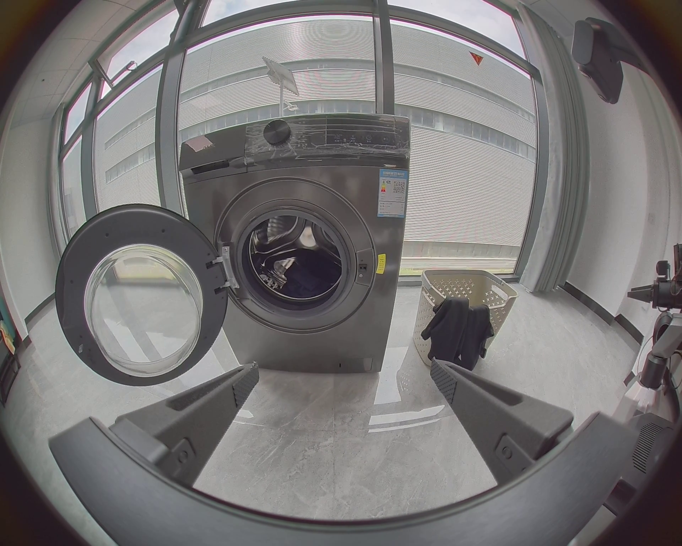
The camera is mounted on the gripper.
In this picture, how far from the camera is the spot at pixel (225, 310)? ~47.8 cm
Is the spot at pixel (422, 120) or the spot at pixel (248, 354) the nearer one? the spot at pixel (248, 354)
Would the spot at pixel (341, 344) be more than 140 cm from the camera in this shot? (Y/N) N
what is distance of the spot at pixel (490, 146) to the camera ~95.1 cm
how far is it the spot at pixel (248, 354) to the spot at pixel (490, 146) ~196.4 cm
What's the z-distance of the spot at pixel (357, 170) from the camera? ~37.2 cm
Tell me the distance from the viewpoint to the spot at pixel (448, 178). ~108.3 cm
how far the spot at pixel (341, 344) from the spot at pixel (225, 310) ~38.2 cm
